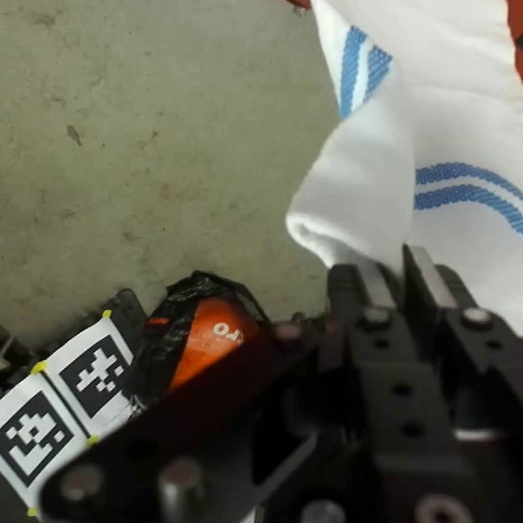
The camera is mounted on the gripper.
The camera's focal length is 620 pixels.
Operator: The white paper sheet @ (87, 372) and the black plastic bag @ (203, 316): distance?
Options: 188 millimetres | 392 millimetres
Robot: 392 millimetres
